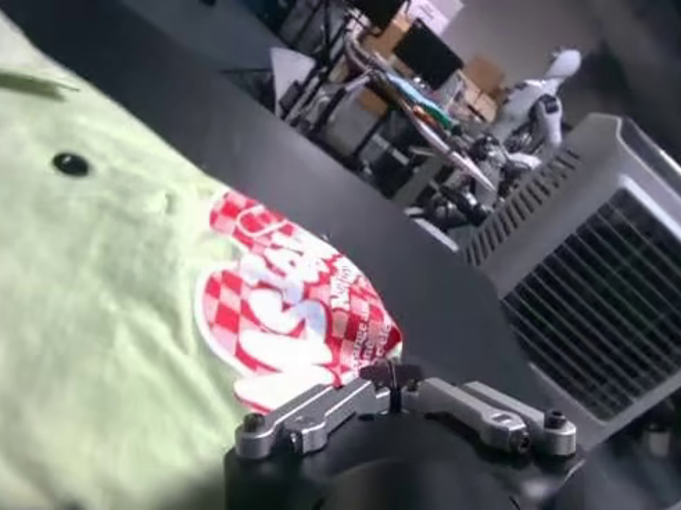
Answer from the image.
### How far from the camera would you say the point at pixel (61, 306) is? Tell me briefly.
The depth is 17.7 centimetres.

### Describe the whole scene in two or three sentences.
A tilted view looks past a black and silver gripper at a dark surface, where a light green cloth lies with a red and white checkered item that has white lettering. On the right is a grey box-shaped unit with a dark grille. In the background are cardboard boxes, dark screens, cluttered equipment and what looks like a white humanoid robot.

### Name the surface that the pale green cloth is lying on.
A dark grey tabletop

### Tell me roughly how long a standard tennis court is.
A standard tennis court is about 24 metres (78 feet) long.

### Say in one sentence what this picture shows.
A gripper is held over a dark surface with a pale green cloth and a crumpled red and white checkered wrapper, with a cluttered workspace behind.

